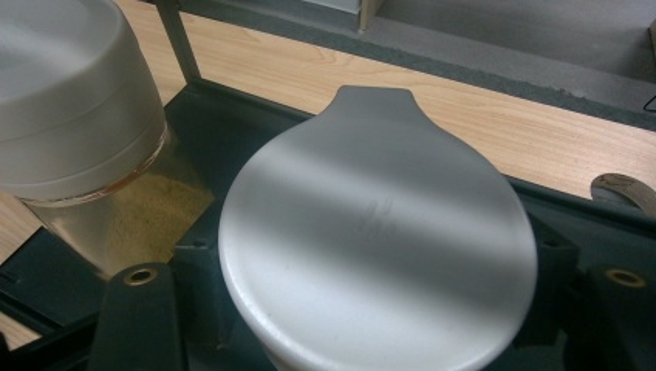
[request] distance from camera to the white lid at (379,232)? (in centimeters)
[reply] ~7.5 cm.
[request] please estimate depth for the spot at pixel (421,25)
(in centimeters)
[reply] ~161.4 cm.
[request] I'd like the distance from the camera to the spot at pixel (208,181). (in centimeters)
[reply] ~28.1 cm.
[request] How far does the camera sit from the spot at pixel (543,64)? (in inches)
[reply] ~57.3 in.
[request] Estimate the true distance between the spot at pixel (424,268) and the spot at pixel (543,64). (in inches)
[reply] ~68.9 in.
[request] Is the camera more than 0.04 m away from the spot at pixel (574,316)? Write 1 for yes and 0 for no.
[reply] 1
